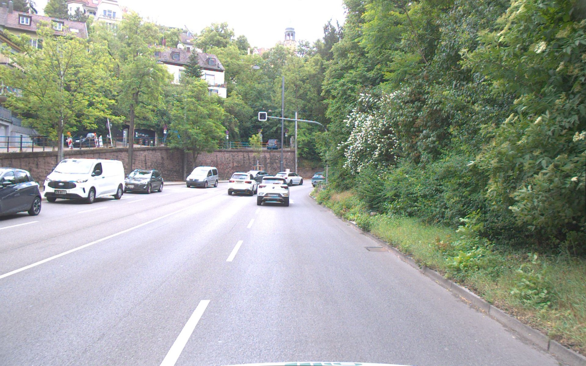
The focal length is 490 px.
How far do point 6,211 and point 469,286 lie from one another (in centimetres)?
1381

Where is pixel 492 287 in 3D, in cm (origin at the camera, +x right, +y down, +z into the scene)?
(247, 130, 624)

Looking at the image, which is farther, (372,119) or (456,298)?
(372,119)

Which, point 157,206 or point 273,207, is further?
point 273,207

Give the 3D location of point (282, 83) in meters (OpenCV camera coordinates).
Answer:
(-2.35, -13.97, 75.02)

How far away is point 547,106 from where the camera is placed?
585 cm

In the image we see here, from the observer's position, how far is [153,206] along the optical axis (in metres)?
22.6

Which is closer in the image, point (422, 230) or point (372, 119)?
point (422, 230)

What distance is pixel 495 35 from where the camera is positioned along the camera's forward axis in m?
5.78

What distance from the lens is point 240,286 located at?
726cm

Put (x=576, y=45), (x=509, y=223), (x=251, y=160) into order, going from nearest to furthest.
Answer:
(x=576, y=45) < (x=509, y=223) < (x=251, y=160)

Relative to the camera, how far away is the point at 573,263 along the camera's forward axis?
6.33 metres

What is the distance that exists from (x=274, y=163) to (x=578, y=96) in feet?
212

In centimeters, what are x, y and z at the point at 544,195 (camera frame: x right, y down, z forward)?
(264, 15, 529)

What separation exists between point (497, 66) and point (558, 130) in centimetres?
108

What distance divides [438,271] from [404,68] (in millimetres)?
8439

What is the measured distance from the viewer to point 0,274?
25.1 feet

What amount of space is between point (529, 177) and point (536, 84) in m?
1.24

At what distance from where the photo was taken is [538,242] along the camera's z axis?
7.93 m

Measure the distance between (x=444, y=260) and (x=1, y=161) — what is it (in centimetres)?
2697

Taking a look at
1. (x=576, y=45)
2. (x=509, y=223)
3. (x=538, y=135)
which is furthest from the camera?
(x=509, y=223)

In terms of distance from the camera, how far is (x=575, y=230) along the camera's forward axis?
712 cm

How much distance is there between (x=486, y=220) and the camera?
9.26m
